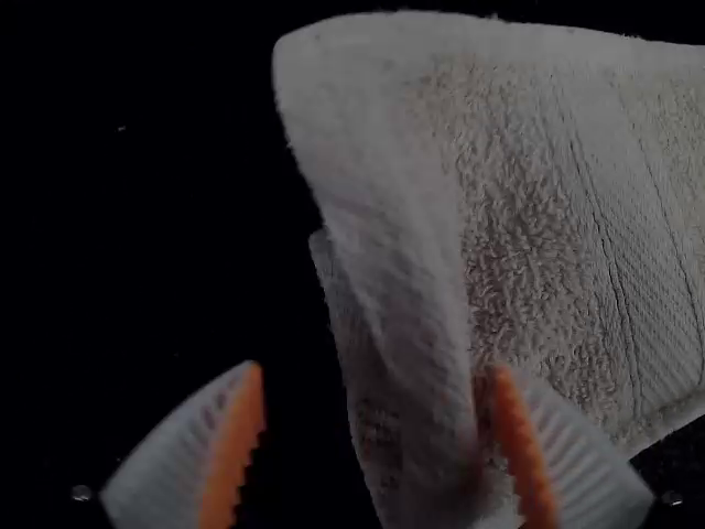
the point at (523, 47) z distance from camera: 15.7 centimeters.
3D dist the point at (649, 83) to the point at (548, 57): 4.1 centimeters.
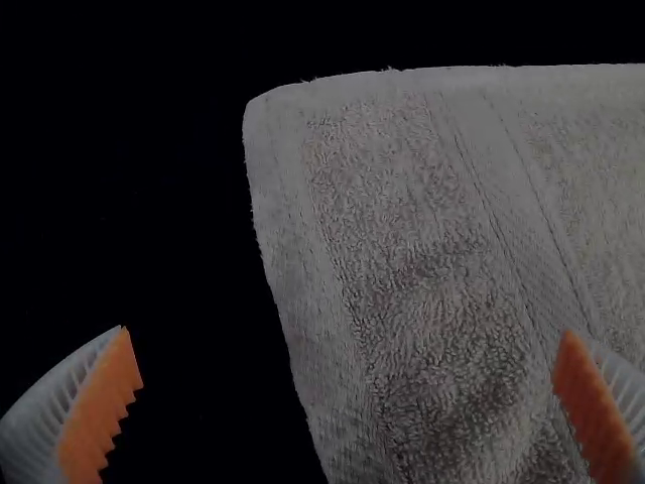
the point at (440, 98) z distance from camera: 17.8 centimeters.
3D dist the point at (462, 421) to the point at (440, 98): 10.4 centimeters.
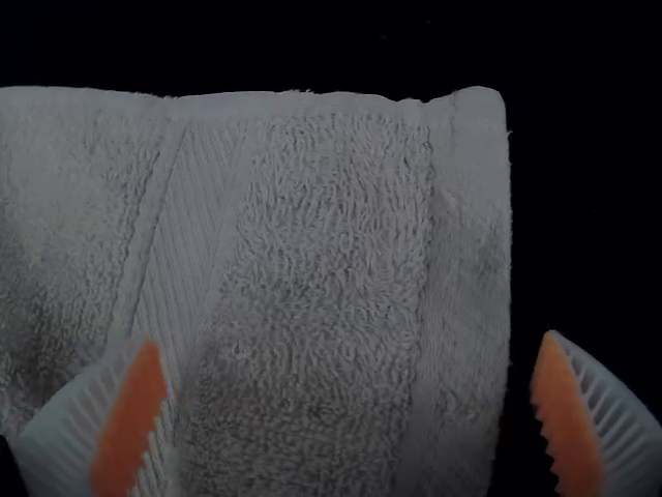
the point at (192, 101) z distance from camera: 14.2 centimeters.
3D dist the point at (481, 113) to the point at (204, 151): 6.8 centimeters.
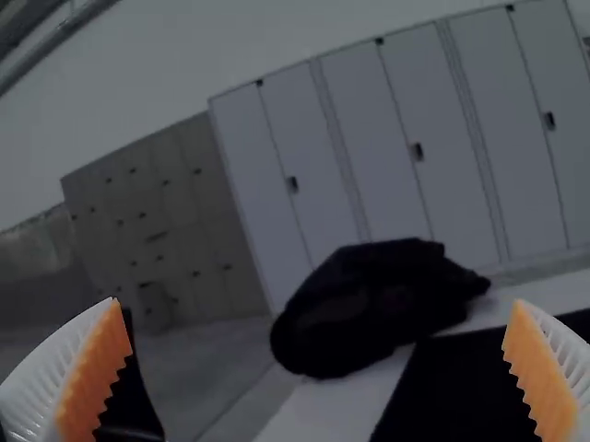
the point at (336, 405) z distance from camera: 75.2 centimeters.
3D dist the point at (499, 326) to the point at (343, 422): 34.4 centimeters.
